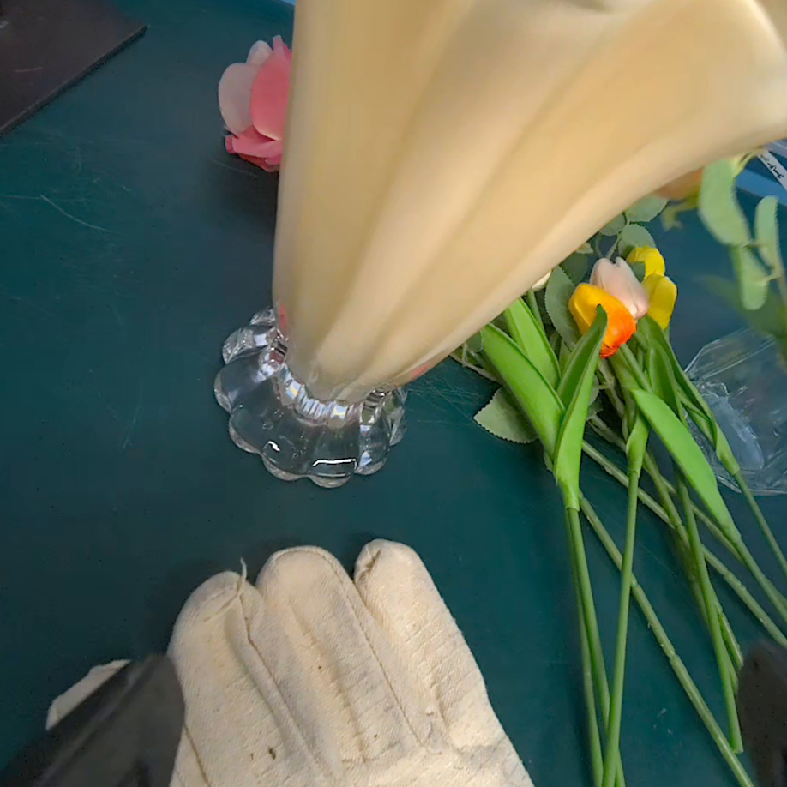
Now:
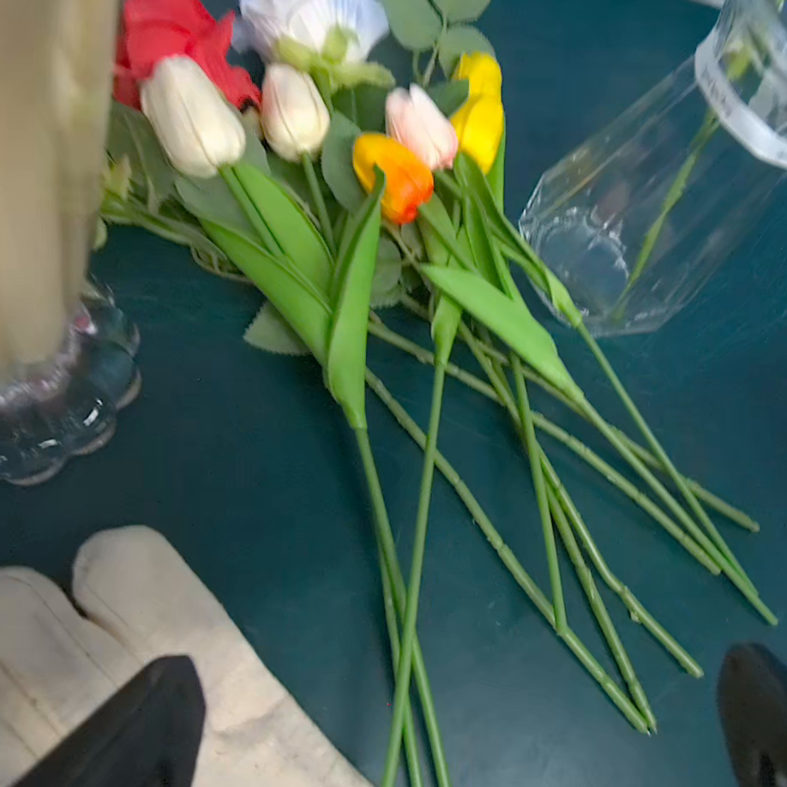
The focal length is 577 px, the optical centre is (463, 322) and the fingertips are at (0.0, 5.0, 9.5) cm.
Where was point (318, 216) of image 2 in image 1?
[545, 336]
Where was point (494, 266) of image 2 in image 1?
[674, 407]
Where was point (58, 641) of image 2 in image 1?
[349, 619]
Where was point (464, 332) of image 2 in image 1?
[647, 457]
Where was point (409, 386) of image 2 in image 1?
[594, 496]
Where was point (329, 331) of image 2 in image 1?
[561, 422]
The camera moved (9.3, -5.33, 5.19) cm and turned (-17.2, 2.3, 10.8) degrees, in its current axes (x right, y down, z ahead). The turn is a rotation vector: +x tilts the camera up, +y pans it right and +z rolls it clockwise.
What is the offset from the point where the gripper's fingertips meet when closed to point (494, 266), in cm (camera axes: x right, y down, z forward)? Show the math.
Match in image 1: (674, 407)
Lens distortion: small
With the camera's turn undone = (674, 407) rotated by (17.2, -2.3, -10.8) degrees = (646, 194)
Disparity in x = 646 − 494 = 152 px
Pixels from centre = 646 − 463 = 183 px
Depth = (focal length × move right − pixels from centre × move ahead) / disparity = (577 × 9.3 − 183 × 5.19) / 152 = (5366.1 − 949.77) / 152 = 4416.33 / 152 = 29.1 cm
Right of the camera ≈ 1.5 cm
Down from the camera ≈ -2.6 cm
From the fingertips = (right, down, depth) − fingertips = (1.5, -2.6, 29.1) − (0.0, 5.0, 9.5) = (1.5, -7.6, 19.6) cm
Between the fingers? no
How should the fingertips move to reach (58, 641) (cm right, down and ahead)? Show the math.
Match in image 1: (349, 619)
Lens distortion: small
With the camera's turn undone = (349, 619) rotated by (17.2, -2.3, -10.8) degrees = (375, 442)
Disparity in x = 375 − 58 = 317 px
Pixels from centre = 375 − 463 = -88 px
Depth = (focal length × move right − pixels from centre × move ahead) / disparity = (577 × 9.3 − (-88) × 5.19) / 317 = (5366.1 − (-456.72)) / 317 = 5822.82 / 317 = 18.4 cm
Right of the camera ≈ -13.0 cm
Down from the camera ≈ 9.5 cm
From the fingertips = (right, down, depth) − fingertips = (-13.0, 9.5, 18.4) − (0.0, 5.0, 9.5) = (-13.0, 4.5, 8.9) cm
Between the fingers? no
